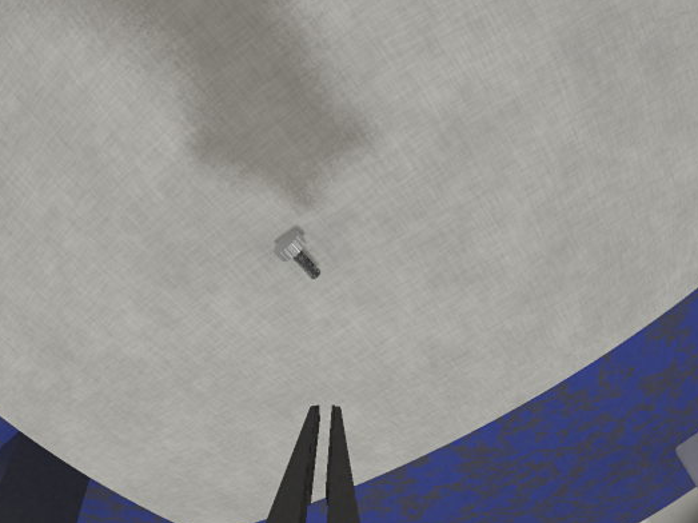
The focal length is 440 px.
Q1. am i right that the point at (422, 128) is further from camera than the point at (46, 519)
Write 1 for yes and 0 for no.
A1. 0

Q2. How far into the scene is the bolt seen at (292, 250), counting from the camera, in inches? Number only.
A2. 10.1

Q3. Which sits closer to the camera, the point at (195, 427) or the point at (279, 272), in this frame?
A3. point at (279, 272)

Q4. How far is the point at (418, 243) from me, looking through this camera, in inches? Number only.
A4. 11.1

Q5. Using depth, how far is the point at (195, 427) from the bolt seen at (292, 250), in inches? Number only.
A5. 8.6

Q6. How far from the camera would you say the point at (550, 10) is, in inches? Number only.
A6. 8.1

Q7. 20 in — is the point at (393, 23) closer than that to the camera? Write 1 for yes and 0 for no.
A7. 1

Q8. The point at (393, 23) is how far from the point at (550, 10), in inches? Number only.
A8. 3.7

